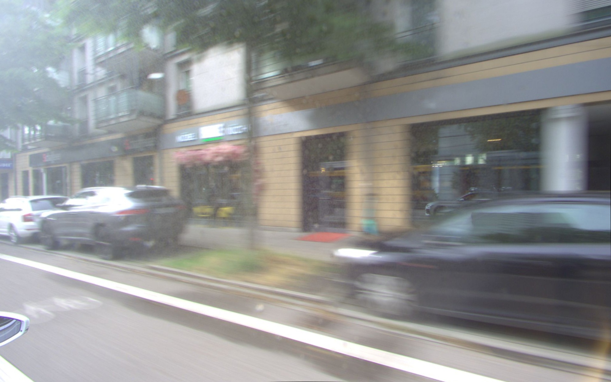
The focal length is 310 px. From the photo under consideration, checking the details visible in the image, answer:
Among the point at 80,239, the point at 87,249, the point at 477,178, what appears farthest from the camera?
the point at 477,178

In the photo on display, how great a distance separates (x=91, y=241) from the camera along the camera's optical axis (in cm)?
751

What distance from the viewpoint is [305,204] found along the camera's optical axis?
10.4 metres

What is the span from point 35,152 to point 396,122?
24.2m

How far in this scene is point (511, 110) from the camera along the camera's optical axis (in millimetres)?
7024

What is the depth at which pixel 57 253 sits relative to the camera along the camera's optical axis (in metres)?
8.16

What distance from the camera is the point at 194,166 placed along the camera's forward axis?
13.7m

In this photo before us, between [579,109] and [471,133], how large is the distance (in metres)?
4.78

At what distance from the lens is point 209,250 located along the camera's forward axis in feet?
25.0

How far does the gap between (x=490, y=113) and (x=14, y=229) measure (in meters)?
14.0

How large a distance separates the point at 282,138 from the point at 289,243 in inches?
146

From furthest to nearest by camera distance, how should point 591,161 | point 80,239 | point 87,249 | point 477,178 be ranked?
1. point 477,178
2. point 591,161
3. point 87,249
4. point 80,239

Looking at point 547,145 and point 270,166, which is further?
point 270,166

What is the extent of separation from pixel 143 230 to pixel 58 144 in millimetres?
17355

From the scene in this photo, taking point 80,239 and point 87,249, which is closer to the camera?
point 80,239

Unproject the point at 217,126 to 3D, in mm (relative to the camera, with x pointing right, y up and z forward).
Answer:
(-3359, 2575, 11841)

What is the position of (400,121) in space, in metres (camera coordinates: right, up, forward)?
(2.51, 1.92, 8.31)

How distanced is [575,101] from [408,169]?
12.0 feet

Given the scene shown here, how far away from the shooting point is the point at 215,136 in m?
11.9

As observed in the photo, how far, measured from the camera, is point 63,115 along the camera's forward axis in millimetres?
16291

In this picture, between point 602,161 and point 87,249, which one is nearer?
point 87,249

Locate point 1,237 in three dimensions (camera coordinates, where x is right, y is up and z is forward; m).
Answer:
(-10.77, -1.38, 11.05)

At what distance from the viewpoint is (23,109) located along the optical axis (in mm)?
14572
